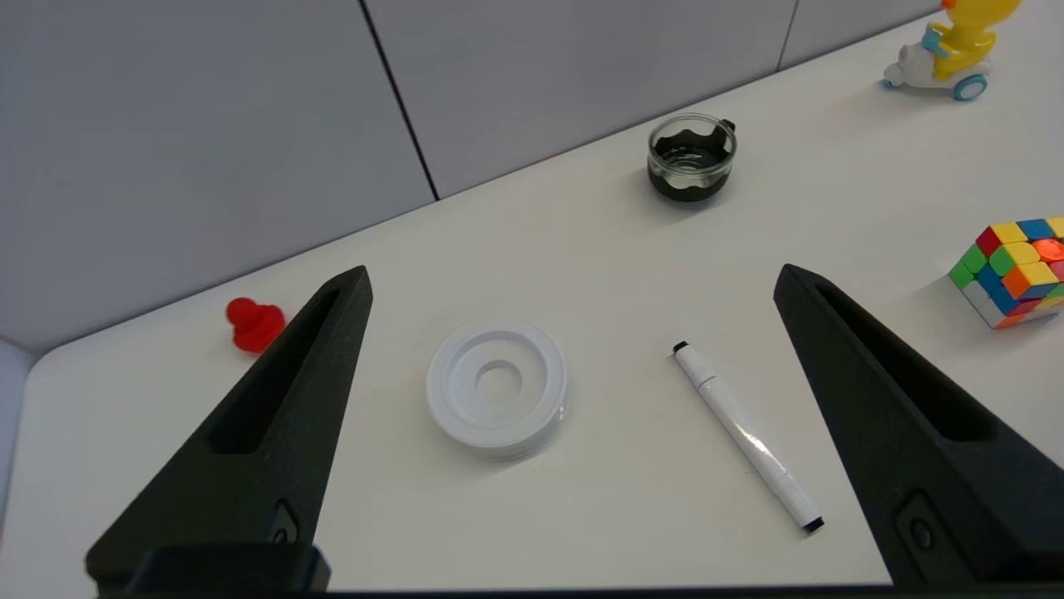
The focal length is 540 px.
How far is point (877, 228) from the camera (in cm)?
46.9
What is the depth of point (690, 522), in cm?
36.0
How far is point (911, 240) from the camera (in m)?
0.458
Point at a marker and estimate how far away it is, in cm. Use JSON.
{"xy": [711, 388], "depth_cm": 39.8}
